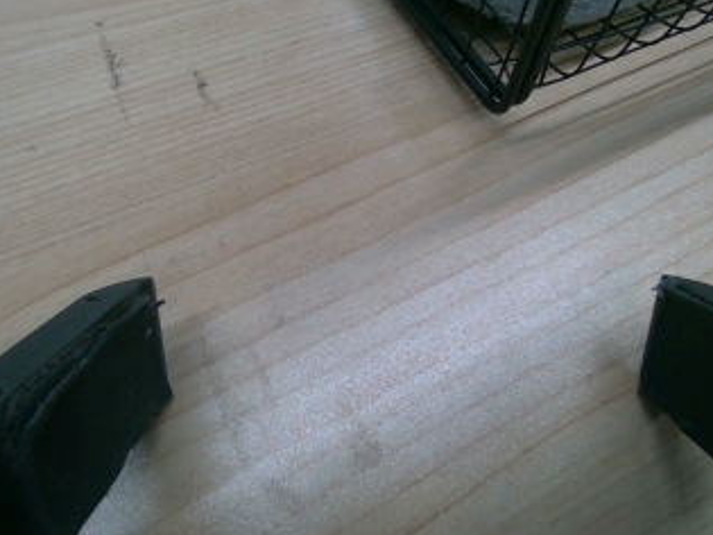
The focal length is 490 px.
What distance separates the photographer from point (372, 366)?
9.8 cm

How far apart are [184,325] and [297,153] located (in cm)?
5.0

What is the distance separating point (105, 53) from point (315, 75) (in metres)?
0.060

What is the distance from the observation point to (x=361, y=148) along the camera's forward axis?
0.400ft

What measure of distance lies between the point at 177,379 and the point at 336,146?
0.215 ft

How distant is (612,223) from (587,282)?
0.057 feet

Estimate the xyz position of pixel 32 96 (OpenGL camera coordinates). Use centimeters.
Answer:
(-8.6, 4.6, -12.9)

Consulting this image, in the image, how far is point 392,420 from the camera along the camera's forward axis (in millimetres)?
93

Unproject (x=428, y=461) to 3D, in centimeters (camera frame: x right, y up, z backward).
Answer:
(1.3, -3.5, -9.0)

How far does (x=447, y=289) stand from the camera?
0.345 ft

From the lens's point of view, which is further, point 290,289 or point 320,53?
point 320,53

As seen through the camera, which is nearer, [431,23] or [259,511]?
[259,511]

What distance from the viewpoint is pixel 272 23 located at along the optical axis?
142 millimetres

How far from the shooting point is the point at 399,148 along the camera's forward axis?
0.122 meters

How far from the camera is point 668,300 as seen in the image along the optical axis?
78 millimetres

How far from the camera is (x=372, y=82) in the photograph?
132 mm

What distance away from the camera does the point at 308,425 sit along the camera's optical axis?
3.64 inches

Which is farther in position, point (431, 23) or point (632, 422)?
point (431, 23)

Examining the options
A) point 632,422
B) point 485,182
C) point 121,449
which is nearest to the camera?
point 121,449

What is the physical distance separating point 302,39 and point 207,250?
70 millimetres

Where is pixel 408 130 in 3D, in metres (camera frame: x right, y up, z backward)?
(0.013, 0.035, -0.125)

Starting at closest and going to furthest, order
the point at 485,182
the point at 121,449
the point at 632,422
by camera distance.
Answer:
the point at 121,449, the point at 632,422, the point at 485,182

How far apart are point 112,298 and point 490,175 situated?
86mm
